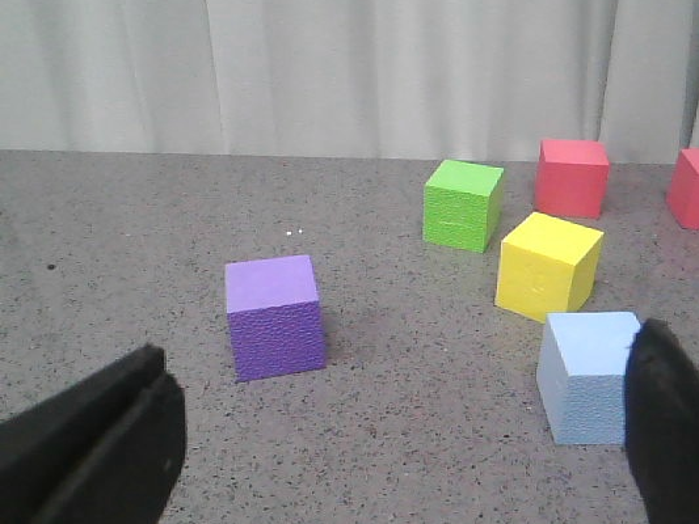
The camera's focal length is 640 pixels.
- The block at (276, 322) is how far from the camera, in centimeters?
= 42.3
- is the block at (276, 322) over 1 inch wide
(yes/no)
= yes
